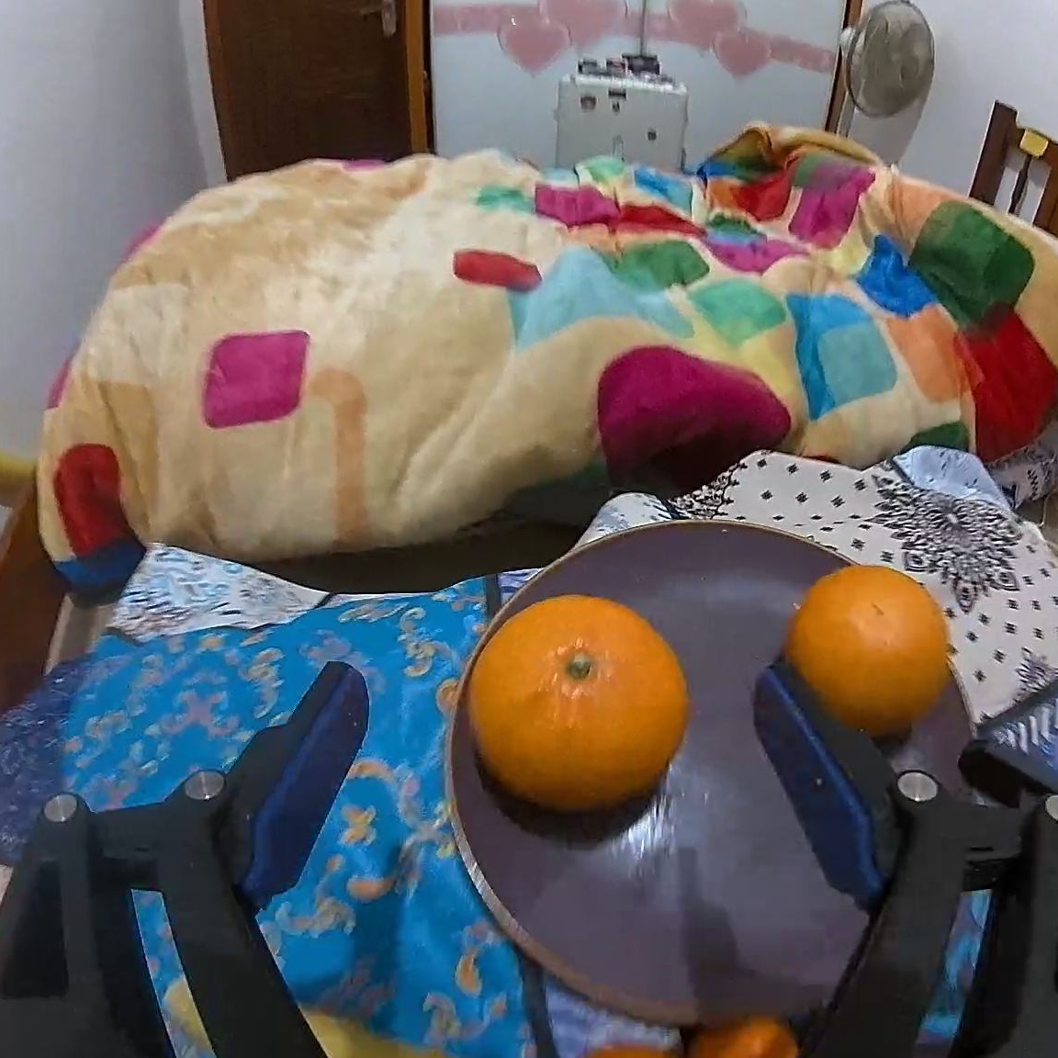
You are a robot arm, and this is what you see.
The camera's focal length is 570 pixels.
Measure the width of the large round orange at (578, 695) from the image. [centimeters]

6.3 cm wide.

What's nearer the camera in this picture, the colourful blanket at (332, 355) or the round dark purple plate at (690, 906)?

The closer one is the round dark purple plate.

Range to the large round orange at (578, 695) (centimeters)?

I'd say 14.7 cm.

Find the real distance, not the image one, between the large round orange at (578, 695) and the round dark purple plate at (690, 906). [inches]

3.3 in

